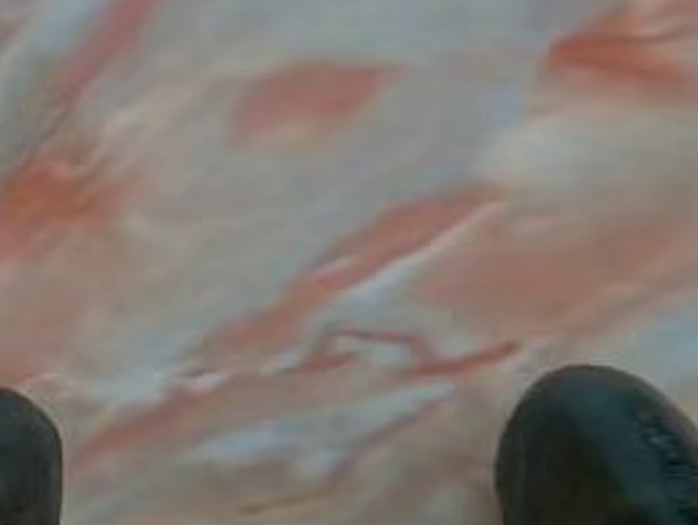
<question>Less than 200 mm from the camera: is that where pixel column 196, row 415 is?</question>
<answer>yes</answer>
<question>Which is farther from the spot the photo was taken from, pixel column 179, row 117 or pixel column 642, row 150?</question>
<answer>pixel column 179, row 117</answer>
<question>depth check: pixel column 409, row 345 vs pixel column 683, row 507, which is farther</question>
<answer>pixel column 409, row 345</answer>
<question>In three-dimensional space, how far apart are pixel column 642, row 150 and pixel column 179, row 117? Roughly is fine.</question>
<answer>81 mm</answer>
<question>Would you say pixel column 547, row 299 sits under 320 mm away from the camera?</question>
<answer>yes</answer>
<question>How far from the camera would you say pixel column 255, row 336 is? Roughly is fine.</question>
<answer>148 mm</answer>
